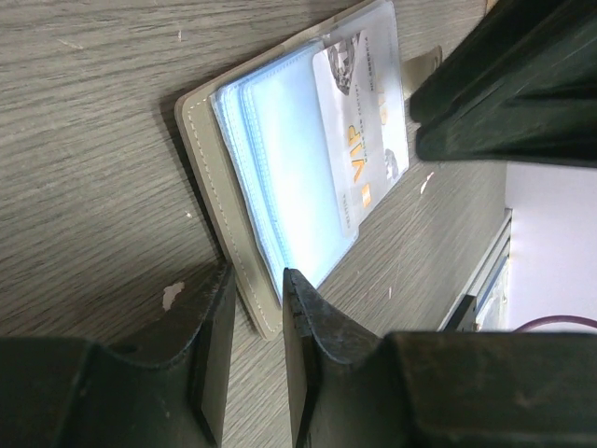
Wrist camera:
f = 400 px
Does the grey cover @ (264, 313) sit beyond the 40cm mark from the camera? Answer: No.
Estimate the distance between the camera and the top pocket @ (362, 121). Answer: Around 20cm.
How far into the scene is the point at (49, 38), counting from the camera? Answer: Looks like 9cm.
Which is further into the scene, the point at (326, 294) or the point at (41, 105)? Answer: Probably the point at (326, 294).
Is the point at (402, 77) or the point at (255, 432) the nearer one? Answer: The point at (255, 432) is closest.
